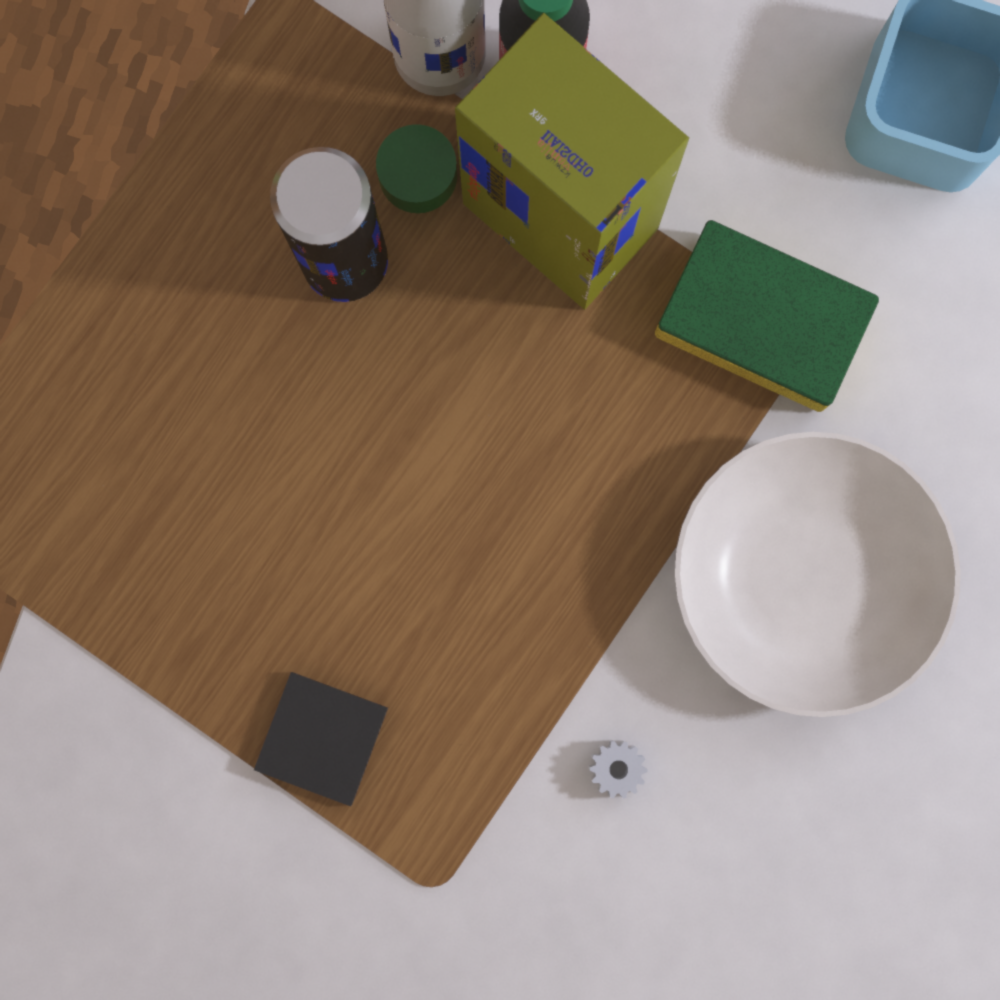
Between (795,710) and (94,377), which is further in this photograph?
(94,377)

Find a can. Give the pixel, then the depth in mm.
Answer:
[330, 223], 812 mm

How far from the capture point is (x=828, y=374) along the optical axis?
2.985 feet

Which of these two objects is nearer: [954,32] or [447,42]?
[447,42]

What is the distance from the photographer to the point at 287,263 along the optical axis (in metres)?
0.947

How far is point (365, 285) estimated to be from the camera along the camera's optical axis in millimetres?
918

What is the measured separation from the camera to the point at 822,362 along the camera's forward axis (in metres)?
0.911

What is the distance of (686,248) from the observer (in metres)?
0.947

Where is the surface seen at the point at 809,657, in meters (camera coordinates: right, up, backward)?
(0.183, -0.093, -0.915)

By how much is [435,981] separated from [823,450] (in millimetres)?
383

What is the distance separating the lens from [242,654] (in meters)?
0.920

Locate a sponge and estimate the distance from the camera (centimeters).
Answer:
[767,316], 91.4 centimeters

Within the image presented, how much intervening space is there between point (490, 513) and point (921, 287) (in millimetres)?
298

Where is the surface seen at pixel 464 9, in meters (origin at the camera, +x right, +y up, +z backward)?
(-0.020, 0.271, -0.856)

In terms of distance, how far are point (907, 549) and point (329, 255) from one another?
37.8 cm

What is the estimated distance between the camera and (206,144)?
3.135 feet

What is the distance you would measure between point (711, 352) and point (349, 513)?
0.236 meters

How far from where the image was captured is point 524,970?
901mm
